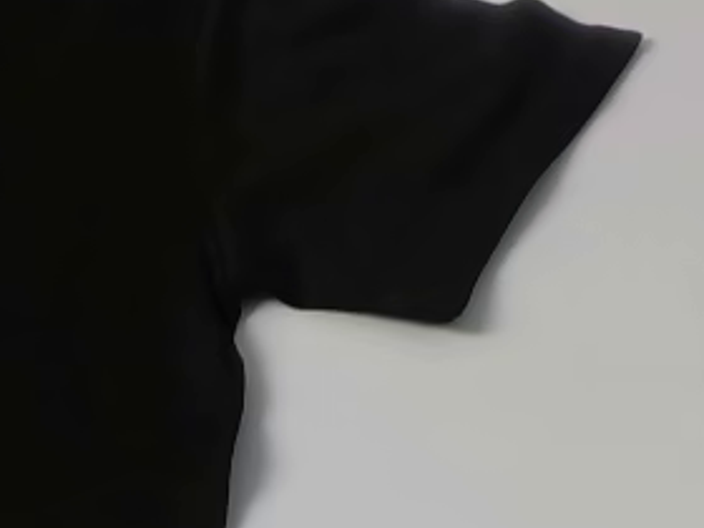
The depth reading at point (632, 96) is 22.5 in.
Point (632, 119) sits 22.1 in from the camera.
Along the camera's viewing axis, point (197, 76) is 22.9 in out.
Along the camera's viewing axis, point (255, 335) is 19.4 in out.
